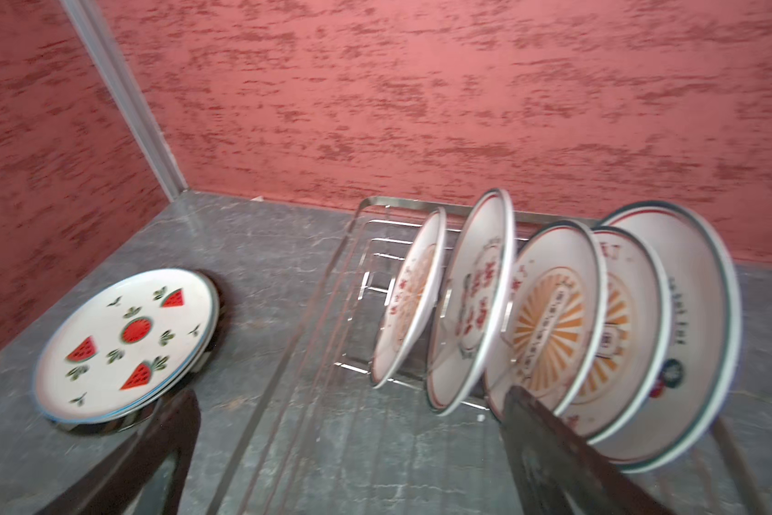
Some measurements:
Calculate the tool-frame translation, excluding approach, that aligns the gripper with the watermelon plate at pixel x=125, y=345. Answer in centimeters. It's 28.1 centimeters to the left and 21.5 centimeters down in the gripper's frame.
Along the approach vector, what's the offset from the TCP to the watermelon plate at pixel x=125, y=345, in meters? 0.236 meters or so.
